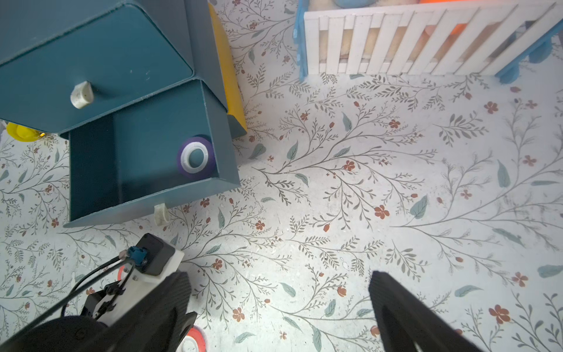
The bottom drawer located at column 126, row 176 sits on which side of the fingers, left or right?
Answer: left
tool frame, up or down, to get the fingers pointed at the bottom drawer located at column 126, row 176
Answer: down
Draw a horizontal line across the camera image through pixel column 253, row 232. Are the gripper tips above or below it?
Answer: below
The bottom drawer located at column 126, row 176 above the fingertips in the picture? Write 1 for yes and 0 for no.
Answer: 1
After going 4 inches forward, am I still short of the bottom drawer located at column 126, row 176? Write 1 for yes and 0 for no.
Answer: 1
